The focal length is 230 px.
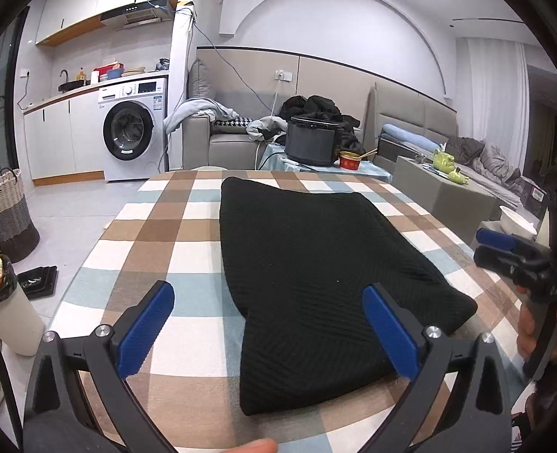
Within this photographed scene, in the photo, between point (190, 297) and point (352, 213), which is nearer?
point (190, 297)

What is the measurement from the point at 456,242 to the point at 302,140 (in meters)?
0.89

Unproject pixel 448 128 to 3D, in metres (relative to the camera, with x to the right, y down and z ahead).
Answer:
(2.785, -1.540, 2.646)

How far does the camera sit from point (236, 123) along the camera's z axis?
177.4 centimetres

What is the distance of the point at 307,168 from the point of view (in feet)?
3.55

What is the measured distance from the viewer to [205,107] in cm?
155.1

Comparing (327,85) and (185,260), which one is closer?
(185,260)

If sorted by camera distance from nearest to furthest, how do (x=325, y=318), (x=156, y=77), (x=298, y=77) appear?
(x=325, y=318) → (x=156, y=77) → (x=298, y=77)

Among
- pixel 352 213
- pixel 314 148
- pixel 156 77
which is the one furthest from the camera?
pixel 156 77

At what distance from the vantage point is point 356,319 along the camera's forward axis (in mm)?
219

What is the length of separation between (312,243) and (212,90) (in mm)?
2093

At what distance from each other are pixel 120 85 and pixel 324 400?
91.52 inches

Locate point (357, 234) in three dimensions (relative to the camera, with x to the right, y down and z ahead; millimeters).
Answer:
(131, 13, 363)

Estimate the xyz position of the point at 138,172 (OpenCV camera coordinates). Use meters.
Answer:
(-1.307, -0.501, 1.805)

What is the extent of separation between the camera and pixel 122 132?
157.1cm

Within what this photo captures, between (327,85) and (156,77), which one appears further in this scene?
(327,85)

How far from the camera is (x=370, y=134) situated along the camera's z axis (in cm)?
260.4

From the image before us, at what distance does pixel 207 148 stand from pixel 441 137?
132.98 inches

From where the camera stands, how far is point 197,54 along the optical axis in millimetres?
1797

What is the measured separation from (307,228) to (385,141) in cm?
262.0

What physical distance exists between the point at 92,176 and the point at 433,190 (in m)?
2.85

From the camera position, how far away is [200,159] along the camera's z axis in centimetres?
157.0

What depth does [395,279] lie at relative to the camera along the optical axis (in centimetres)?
27.9
